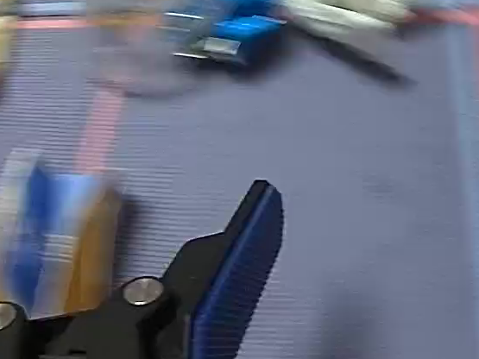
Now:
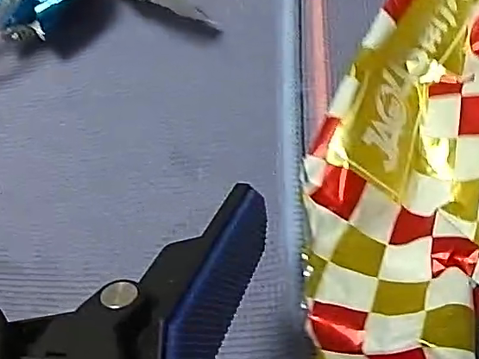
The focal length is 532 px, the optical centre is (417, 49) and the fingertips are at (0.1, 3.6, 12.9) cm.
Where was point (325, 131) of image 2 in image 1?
out of view
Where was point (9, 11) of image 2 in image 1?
[200, 32]
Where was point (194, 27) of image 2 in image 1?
[376, 70]
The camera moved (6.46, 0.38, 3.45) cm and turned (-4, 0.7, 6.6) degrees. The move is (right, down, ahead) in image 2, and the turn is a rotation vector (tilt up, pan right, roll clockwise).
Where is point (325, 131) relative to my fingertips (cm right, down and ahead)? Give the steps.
Match in image 1: out of view, so can't triangulate
Depth ≈ 14.0 cm
Right of the camera = (x − centre x) × depth ÷ focal length = (325 − 417) × 14.0 ÷ 532 = -2.4 cm
Down from the camera = (y − centre y) × depth ÷ focal length = (131 − 49) × 14.0 ÷ 532 = 2.2 cm
Offset = (right, down, depth) − fingertips = (-2.4, 2.2, 14.0) − (0.1, 3.6, 12.9) = (-2.5, -1.4, 1.1) cm
Is that point where the fingertips would close? maybe
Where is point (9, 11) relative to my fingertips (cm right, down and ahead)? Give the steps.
Match in image 1: (200, 32)
Lens distortion: too large to triangulate
Depth ≈ 15.6 cm
Right of the camera ≈ -15.3 cm
Down from the camera ≈ -1.4 cm
Offset = (right, down, depth) − fingertips = (-15.3, -1.4, 15.6) − (0.1, 3.6, 12.9) = (-15.4, -5.0, 2.7) cm
Is that point where the fingertips would close? no
